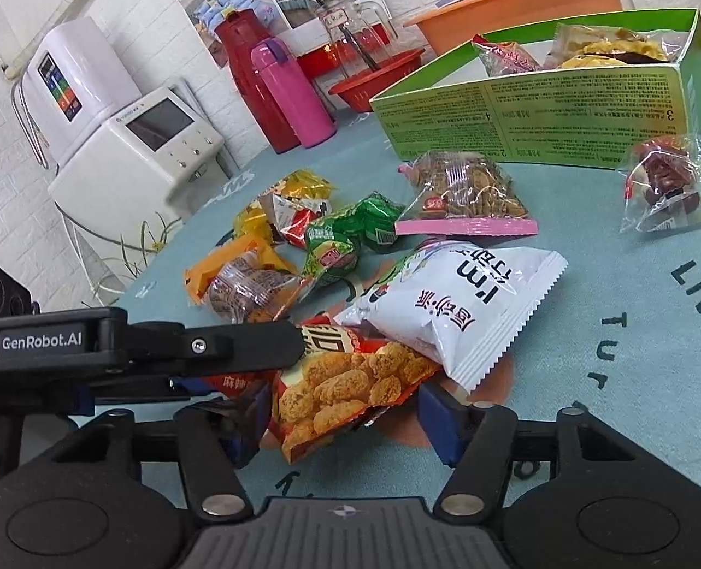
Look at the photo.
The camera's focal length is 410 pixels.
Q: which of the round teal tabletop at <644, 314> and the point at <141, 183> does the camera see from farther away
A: The point at <141, 183> lies farther out.
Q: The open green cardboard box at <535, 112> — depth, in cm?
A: About 22.8 cm from the camera.
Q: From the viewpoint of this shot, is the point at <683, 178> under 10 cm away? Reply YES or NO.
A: NO
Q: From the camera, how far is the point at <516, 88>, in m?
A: About 0.226 m.
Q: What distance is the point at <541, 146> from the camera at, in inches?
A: Somewhere near 9.7 in.
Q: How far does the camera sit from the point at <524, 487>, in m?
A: I'd say 0.114 m.
